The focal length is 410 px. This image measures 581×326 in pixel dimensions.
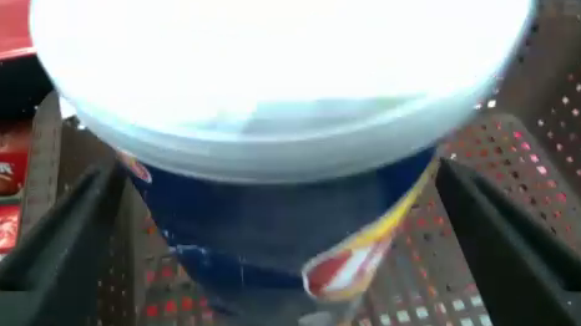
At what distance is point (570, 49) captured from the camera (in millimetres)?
291

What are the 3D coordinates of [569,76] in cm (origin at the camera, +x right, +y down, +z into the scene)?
(18.9, -5.9, 29.7)

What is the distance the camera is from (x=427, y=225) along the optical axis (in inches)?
11.24

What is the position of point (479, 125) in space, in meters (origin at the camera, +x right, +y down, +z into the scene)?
(0.143, -0.029, 0.326)

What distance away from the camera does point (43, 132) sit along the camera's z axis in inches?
8.53

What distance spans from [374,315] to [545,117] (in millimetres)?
192

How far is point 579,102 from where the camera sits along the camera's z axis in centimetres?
28.9

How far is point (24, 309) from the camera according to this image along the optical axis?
0.07 meters

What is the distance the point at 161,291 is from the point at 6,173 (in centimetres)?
42.4

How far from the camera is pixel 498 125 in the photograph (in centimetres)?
32.5

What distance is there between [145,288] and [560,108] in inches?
12.16

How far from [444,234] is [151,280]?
7.79 inches

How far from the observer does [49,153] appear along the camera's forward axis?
0.693 feet

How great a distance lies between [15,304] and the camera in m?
0.07

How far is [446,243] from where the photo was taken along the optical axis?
0.913 ft

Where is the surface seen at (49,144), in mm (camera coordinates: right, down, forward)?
(-134, -10, 214)
